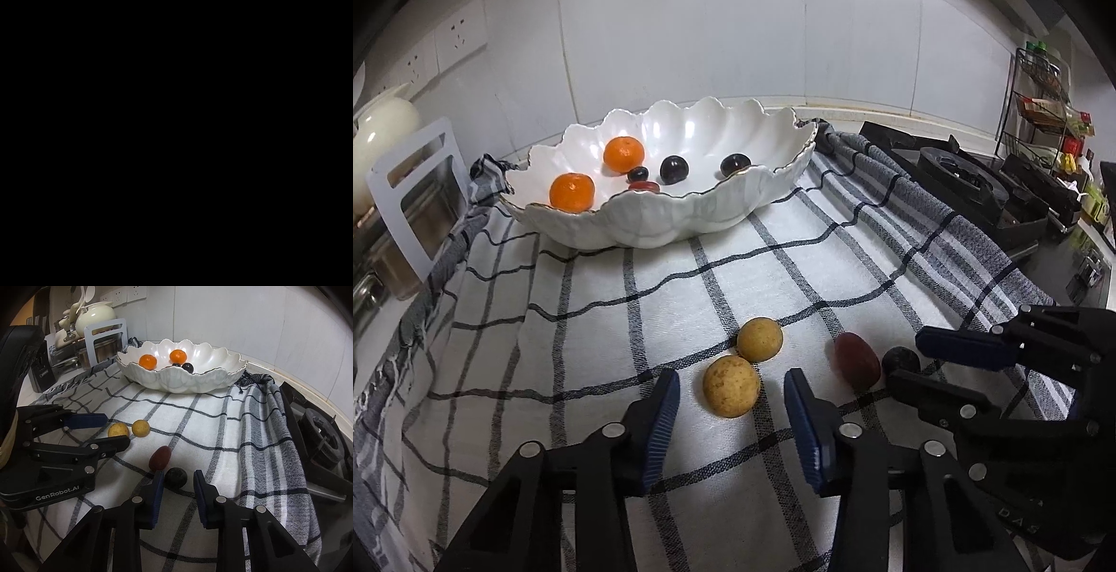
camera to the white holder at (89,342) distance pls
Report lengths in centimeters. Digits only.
25.9
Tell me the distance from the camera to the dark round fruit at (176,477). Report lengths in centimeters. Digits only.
12.4
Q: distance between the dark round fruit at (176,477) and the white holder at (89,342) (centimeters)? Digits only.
43.1
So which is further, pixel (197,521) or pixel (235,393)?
pixel (235,393)
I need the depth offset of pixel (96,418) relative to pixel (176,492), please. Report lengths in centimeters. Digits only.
2.3
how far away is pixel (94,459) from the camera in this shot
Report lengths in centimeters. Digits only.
8.9
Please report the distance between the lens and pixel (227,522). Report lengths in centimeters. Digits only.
5.6
